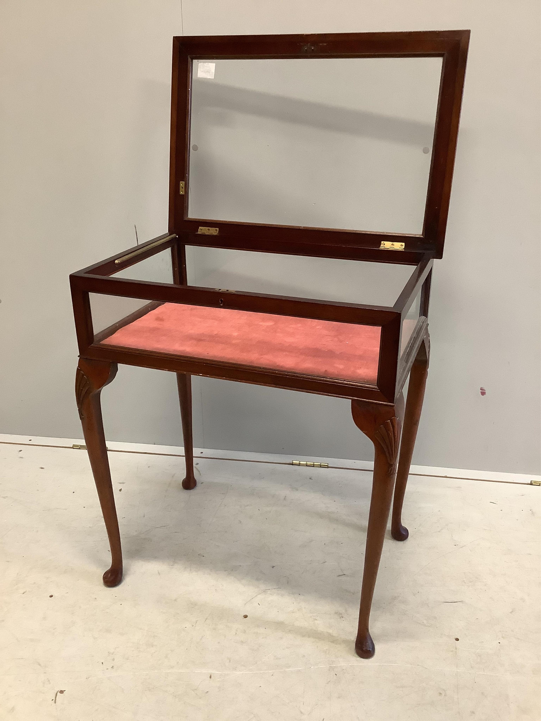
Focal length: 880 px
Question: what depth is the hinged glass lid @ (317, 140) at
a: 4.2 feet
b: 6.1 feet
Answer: b

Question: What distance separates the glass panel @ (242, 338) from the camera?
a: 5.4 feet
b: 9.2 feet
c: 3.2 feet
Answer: a

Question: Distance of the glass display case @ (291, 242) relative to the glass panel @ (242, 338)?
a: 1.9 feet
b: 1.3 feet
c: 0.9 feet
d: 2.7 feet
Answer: c

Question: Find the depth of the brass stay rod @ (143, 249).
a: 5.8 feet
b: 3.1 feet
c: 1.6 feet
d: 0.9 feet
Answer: a

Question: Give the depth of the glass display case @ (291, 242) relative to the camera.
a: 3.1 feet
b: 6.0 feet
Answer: b

